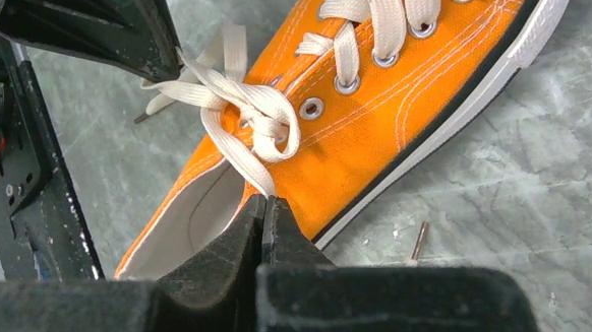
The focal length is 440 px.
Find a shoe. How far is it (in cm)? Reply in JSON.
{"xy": [426, 12], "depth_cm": 14.8}
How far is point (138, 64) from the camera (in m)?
0.204
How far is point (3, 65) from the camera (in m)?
0.395
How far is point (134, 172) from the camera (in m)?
0.300
